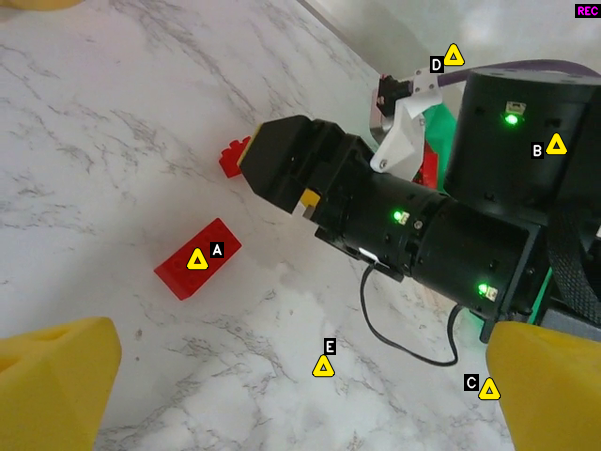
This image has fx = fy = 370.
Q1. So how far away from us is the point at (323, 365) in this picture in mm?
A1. 344 millimetres

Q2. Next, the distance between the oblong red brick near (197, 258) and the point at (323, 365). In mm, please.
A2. 160 millimetres

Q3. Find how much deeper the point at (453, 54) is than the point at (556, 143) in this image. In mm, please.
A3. 429 millimetres

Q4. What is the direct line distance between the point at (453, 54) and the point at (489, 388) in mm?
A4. 502 millimetres

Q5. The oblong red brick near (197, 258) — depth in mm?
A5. 277 millimetres

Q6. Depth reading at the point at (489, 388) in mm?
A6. 502 millimetres

